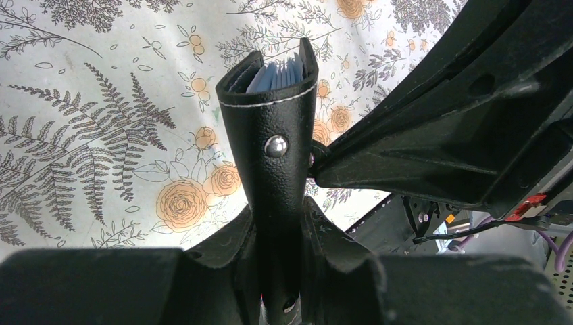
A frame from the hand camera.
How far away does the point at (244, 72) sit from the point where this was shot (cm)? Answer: around 8.9 cm
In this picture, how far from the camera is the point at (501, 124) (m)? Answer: around 0.116 m
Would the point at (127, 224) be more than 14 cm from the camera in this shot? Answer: yes
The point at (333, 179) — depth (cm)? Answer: around 14.2 cm
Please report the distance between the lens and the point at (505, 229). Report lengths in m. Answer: around 0.544 m
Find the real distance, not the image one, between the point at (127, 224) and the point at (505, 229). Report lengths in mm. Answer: around 631 mm
